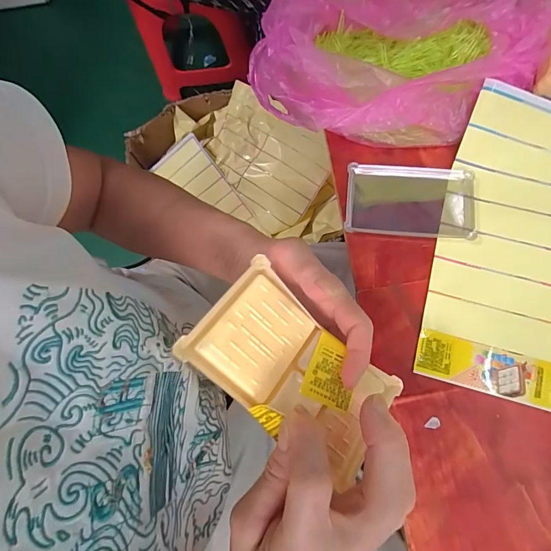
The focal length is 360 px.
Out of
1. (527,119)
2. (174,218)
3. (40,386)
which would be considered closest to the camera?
(40,386)

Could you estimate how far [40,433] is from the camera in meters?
0.20

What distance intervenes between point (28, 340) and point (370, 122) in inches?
14.31

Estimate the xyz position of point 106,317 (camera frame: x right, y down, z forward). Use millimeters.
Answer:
(-97, 23, 227)

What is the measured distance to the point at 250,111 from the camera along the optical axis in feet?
2.89

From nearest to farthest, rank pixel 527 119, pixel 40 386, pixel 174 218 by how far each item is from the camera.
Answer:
pixel 40 386 < pixel 174 218 < pixel 527 119

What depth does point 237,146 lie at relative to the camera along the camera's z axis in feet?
2.85

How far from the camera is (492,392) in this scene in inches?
13.31

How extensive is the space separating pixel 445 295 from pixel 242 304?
9.48 inches

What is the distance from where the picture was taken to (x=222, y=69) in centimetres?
117.8

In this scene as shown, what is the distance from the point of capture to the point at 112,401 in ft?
0.76

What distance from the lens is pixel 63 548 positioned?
196mm

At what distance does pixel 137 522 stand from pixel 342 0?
1.655ft

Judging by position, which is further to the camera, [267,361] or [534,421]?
[534,421]

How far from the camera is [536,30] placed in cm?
35.4

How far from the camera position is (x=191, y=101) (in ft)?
3.08

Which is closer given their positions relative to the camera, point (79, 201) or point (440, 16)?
point (79, 201)

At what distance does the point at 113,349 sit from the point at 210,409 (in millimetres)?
114

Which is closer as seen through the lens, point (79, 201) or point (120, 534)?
point (120, 534)

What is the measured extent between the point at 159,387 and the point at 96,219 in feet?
0.58

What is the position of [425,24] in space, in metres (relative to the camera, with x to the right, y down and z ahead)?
(0.191, -0.318, 0.414)

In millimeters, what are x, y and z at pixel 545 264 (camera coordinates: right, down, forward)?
(291, -13, 356)

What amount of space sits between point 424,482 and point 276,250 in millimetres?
263
